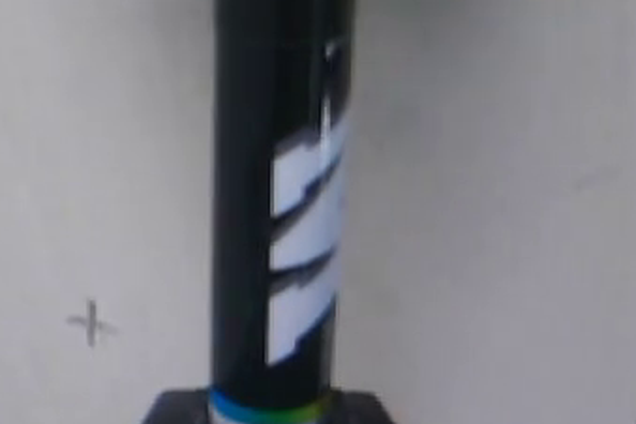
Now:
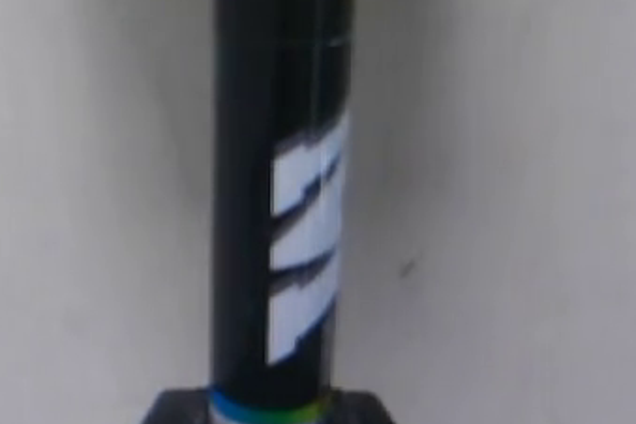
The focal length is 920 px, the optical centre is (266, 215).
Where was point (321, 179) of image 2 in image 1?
moved
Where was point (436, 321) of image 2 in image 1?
out of view
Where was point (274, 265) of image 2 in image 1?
moved
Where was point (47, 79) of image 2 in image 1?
out of view
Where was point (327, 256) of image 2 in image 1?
moved
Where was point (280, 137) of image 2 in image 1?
moved
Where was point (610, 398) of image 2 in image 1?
out of view
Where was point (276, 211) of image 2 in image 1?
moved
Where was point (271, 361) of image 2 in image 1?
moved
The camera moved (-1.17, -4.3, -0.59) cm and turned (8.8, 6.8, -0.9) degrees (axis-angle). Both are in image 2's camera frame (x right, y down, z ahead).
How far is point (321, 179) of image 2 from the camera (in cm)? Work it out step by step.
Same point in image 1: it moved, so can't triangulate
Estimated depth ≈ 9.3 cm
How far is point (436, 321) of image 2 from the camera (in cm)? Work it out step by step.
Same point in image 1: out of view, so can't triangulate
Estimated depth ≈ 15.1 cm
